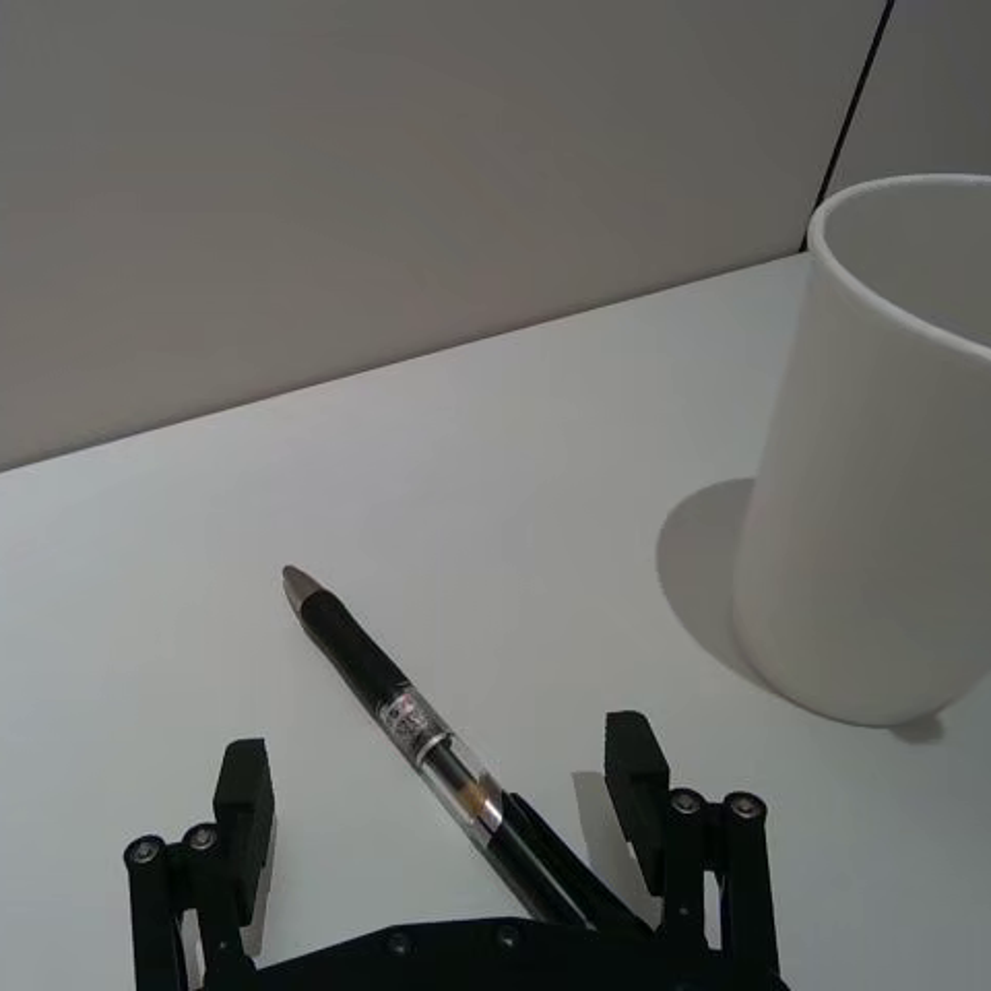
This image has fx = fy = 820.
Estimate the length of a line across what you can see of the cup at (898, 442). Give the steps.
Actual size ~ 12.9 cm
Endpoints: (898, 178), (898, 723)
Apparent size = 723 - 178 = 545 px
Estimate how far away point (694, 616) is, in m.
0.23
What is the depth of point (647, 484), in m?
0.27
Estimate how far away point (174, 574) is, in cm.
23.4
